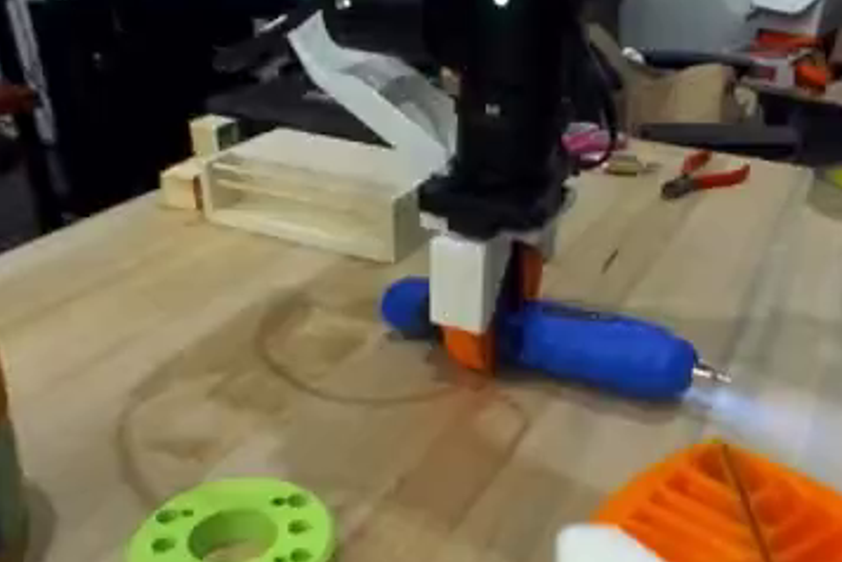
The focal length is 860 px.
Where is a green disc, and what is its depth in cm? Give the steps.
Position in the image: (232, 549)
Opposite edges: (128, 559), (333, 559)
Apparent span = 333 - 128 = 205 px
True span ≈ 8.5 cm
Distance from the camera = focal length * true span / apparent span = 860 * 8.5 / 205 = 35.7 cm
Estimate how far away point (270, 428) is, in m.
0.480
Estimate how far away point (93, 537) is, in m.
0.401
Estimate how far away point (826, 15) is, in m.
2.277
